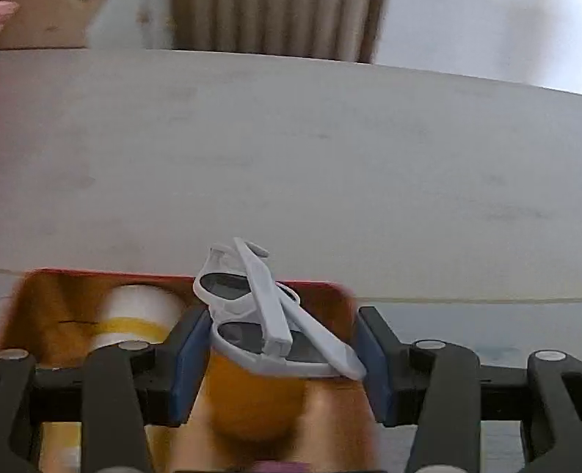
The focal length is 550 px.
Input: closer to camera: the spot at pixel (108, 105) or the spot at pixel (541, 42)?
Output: the spot at pixel (108, 105)
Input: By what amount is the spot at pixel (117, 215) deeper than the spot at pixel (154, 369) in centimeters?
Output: approximately 29.7 cm
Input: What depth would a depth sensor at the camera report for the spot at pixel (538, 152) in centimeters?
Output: approximately 49.8 cm
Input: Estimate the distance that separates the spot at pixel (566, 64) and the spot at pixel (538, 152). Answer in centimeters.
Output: approximately 96.5 cm
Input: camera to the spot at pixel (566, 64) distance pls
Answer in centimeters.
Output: approximately 125.7 cm
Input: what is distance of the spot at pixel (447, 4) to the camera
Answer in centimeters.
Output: approximately 115.5 cm
